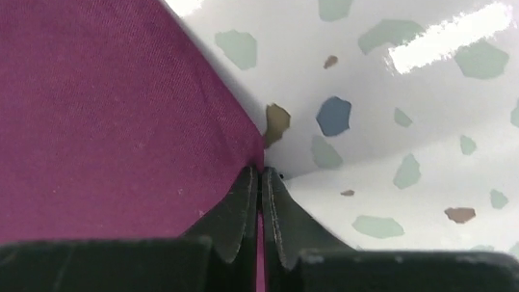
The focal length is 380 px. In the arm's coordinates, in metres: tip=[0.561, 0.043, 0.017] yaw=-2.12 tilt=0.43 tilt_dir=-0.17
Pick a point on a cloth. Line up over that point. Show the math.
Cloth: pixel (94, 126)
Spot straight below the gripper: (260, 175)
Gap right in the picture ~ -0.062 m
Gap up in the picture ~ 0.019 m
Picture right, in the arm's axes = (cos(yaw), sin(yaw)) = (cos(-2.12), sin(-2.12)) = (-0.522, -0.853)
Picture up, in the arm's axes = (-sin(yaw), cos(yaw)) = (0.853, -0.522)
Move = gap right * picture right + gap up * picture up = -0.062 * (-0.522, -0.853) + 0.019 * (0.853, -0.522) = (0.049, 0.043) m
Goal = tip + move = (0.561, 0.043) + (0.049, 0.043) = (0.610, 0.086) m
Distance to move = sqrt(0.049**2 + 0.043**2) = 0.065 m
Lined up to begin with (within 0.02 m)? 0.065 >= 0.02, so no
